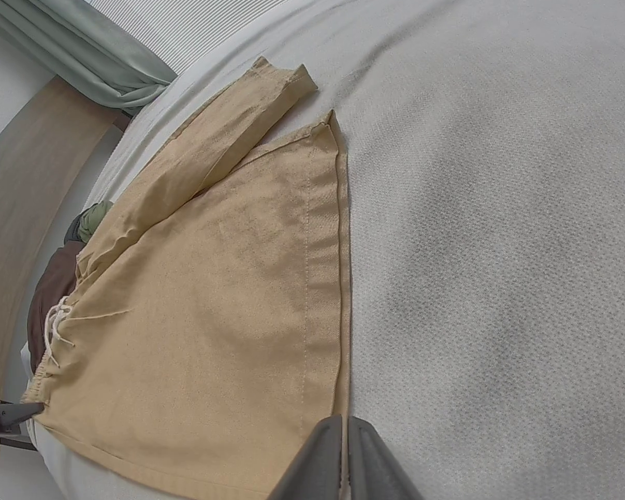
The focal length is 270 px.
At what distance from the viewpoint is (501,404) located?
0.068 m

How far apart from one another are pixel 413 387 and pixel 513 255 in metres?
0.065

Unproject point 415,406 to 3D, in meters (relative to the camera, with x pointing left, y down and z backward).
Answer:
(-0.037, 0.058, -0.085)

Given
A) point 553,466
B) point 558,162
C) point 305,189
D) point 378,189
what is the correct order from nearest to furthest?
point 553,466 < point 558,162 < point 378,189 < point 305,189

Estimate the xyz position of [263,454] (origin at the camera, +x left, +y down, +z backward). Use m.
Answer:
(0.025, 0.092, -0.102)

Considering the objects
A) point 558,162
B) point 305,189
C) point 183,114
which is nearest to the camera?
point 558,162

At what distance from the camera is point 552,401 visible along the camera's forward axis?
0.059 meters

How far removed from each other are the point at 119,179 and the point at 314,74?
0.589m

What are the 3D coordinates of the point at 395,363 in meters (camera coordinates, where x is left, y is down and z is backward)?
(-0.033, 0.045, -0.097)

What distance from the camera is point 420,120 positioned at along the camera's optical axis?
147 mm

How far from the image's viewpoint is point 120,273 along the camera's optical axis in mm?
254

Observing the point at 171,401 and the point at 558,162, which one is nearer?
the point at 558,162

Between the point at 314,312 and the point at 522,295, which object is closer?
the point at 522,295

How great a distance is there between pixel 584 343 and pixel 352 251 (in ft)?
0.350

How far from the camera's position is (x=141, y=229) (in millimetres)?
280

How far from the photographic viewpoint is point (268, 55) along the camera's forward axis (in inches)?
15.38

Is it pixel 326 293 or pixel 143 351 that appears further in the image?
pixel 143 351

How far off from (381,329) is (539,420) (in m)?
0.070

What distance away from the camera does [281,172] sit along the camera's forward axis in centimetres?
19.6

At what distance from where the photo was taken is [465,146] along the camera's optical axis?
122 mm

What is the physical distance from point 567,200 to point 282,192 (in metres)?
0.162

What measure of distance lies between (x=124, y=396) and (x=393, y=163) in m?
0.268

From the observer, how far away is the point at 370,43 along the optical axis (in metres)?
0.232
